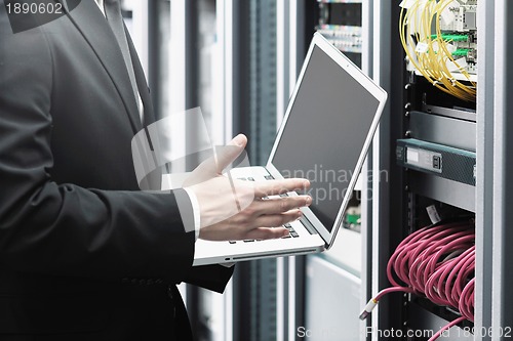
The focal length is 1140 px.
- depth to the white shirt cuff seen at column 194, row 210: 63.6 inches
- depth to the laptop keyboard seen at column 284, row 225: 75.2 inches
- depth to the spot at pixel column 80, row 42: 64.8 inches
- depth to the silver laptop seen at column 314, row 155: 79.4 inches
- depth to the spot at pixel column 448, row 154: 76.8 inches
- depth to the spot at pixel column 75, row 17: 65.3 inches
